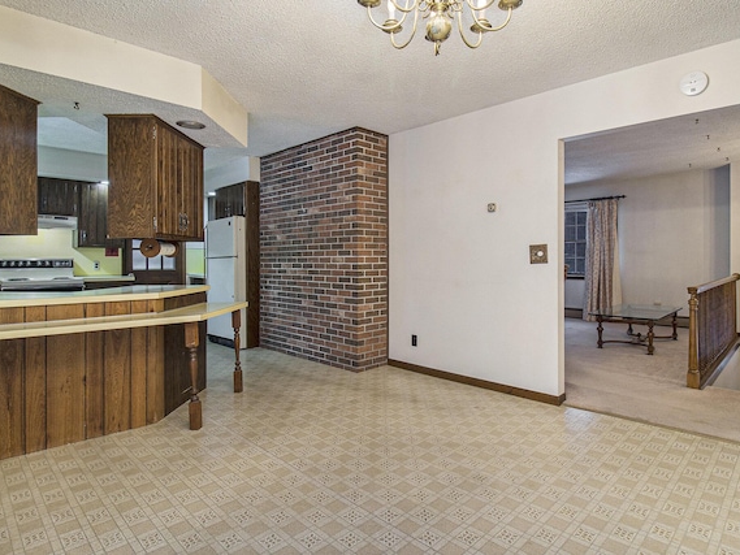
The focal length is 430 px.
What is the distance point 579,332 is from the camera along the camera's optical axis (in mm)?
6620

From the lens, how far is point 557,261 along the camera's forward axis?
10.8 feet

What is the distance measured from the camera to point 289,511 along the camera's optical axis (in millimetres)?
1995

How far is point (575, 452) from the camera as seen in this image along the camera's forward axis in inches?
98.9

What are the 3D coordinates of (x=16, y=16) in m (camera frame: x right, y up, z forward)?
(-1.90, 1.40, 2.38)

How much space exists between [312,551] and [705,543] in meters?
1.59

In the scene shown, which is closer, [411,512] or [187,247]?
[411,512]

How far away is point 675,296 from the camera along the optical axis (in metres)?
6.73

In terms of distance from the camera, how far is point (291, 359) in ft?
16.4

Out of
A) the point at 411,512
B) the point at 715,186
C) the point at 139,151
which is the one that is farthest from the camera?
the point at 715,186

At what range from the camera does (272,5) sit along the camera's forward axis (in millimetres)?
2232

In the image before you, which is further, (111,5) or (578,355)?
(578,355)

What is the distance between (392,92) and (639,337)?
4741 mm

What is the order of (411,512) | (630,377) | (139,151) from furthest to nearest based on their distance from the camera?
1. (630,377)
2. (139,151)
3. (411,512)

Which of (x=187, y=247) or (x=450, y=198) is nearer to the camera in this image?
(x=450, y=198)

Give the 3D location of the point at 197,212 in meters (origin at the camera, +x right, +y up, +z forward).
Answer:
(-1.54, 0.58, 3.88)

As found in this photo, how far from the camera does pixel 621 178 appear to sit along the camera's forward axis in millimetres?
7061

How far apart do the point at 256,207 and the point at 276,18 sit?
3446mm

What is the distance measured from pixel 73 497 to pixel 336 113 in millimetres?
3308

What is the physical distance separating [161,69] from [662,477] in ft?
12.6

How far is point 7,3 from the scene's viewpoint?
7.57 feet

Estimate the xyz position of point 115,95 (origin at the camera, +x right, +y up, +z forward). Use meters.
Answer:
(-1.63, 1.16, 2.81)

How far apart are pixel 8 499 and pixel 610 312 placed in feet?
19.3
